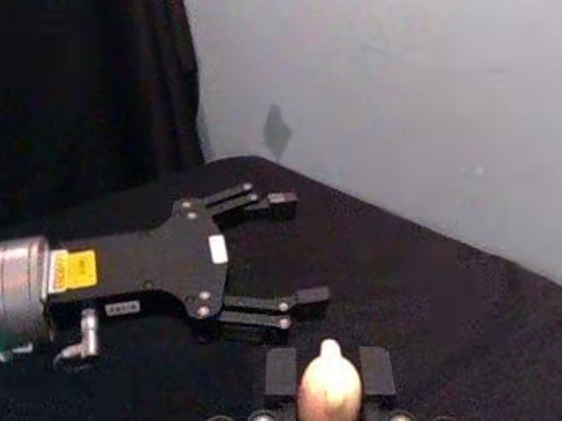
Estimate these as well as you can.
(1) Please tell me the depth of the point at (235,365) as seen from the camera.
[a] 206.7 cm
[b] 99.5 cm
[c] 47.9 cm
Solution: [c]
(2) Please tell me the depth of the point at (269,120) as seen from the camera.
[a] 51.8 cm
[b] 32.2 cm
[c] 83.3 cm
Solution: [c]
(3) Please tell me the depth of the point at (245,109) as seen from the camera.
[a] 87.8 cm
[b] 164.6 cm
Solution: [a]
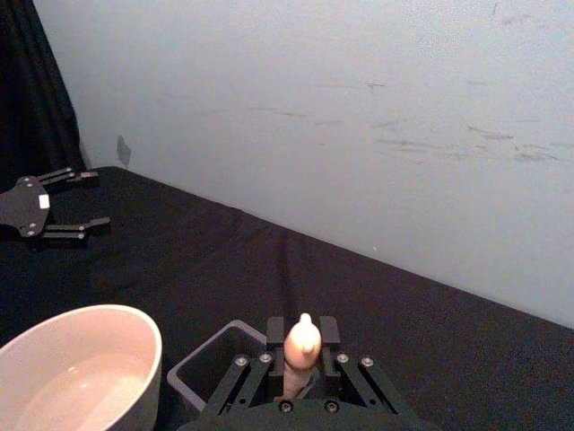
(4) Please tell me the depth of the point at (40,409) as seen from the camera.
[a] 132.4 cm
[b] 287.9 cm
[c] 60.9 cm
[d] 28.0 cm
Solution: [d]
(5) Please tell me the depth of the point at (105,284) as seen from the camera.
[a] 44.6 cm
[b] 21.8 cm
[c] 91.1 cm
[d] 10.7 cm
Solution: [a]
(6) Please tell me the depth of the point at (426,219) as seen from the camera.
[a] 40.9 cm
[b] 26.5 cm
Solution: [a]
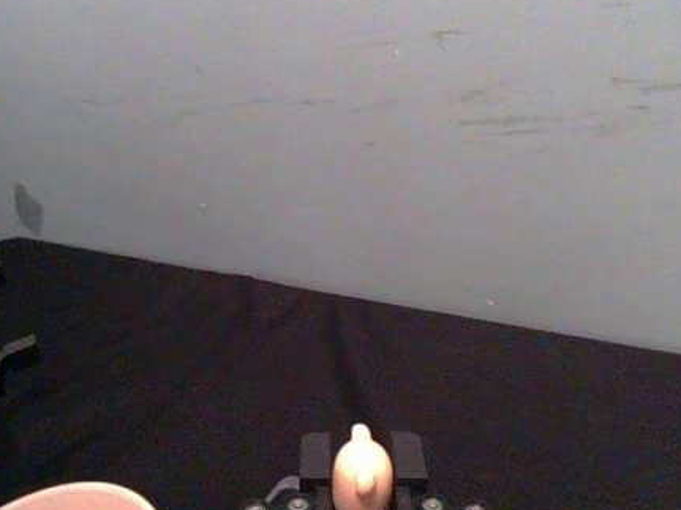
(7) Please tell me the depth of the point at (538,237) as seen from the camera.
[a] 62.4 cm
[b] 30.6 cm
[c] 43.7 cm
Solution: [c]
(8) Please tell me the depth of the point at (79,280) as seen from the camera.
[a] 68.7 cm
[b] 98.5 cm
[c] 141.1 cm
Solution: [a]
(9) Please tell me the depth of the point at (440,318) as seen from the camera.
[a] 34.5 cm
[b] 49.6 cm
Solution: [b]
